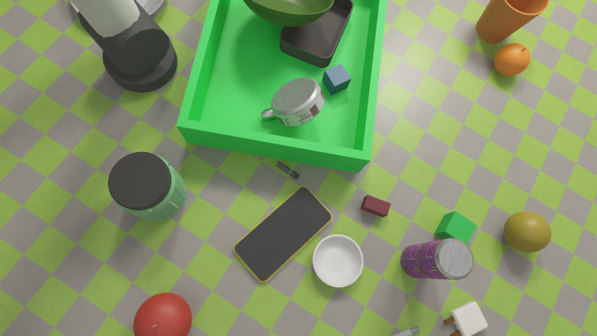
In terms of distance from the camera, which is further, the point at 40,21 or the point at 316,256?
the point at 40,21

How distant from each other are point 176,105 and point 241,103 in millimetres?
112

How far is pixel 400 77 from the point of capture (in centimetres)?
69.4

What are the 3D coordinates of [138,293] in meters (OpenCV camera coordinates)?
(-0.241, 0.190, 0.550)

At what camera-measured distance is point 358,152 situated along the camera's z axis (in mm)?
564

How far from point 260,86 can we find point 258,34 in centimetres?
10.9

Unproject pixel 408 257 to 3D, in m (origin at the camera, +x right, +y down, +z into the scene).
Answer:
(0.170, 0.138, 0.563)

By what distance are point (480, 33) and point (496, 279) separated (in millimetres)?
471

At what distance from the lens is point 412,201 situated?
2.062 feet

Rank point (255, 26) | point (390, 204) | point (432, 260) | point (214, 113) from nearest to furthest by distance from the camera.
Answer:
point (432, 260)
point (390, 204)
point (214, 113)
point (255, 26)

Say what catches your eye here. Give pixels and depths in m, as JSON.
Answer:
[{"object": "can", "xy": [438, 260], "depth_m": 0.471}, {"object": "tray", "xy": [318, 35], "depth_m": 0.696}, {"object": "bowl", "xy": [338, 261], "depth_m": 0.586}, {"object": "block", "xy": [375, 206], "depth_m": 0.595}]

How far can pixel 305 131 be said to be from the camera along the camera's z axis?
2.110ft

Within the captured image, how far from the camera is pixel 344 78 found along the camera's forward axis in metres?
0.64

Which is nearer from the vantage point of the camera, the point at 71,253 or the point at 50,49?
the point at 71,253

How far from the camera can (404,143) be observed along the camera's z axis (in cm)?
65.7

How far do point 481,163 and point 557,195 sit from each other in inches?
5.78

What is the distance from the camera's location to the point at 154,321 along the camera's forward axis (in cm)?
47.7

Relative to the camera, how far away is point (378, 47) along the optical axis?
619 millimetres
